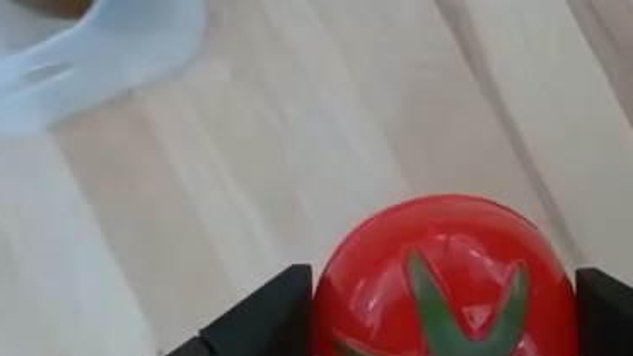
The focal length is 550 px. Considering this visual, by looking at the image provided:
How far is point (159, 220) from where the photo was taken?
0.272 m

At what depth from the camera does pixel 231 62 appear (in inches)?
10.30

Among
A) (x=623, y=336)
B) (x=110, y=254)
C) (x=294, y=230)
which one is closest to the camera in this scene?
(x=623, y=336)

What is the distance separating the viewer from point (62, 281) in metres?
0.287

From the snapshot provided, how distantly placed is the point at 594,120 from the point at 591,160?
0.017m

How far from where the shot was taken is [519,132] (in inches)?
8.81

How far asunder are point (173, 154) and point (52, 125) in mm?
65

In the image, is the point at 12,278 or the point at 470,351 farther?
the point at 12,278

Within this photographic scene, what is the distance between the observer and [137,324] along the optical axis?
275 mm

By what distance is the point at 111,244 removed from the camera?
0.279 m

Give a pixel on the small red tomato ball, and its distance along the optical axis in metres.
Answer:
(444, 327), 0.089 metres

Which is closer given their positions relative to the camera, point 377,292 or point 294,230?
point 377,292

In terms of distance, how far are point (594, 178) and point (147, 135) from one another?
0.663ft

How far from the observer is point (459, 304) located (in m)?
0.089

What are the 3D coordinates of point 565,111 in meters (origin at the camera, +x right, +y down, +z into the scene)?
(0.104, -0.028, 0.218)

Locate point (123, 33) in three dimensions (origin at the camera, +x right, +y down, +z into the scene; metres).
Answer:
(-0.070, -0.053, 0.220)

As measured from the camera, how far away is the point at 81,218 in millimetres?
284

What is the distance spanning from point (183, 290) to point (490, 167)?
0.152 meters
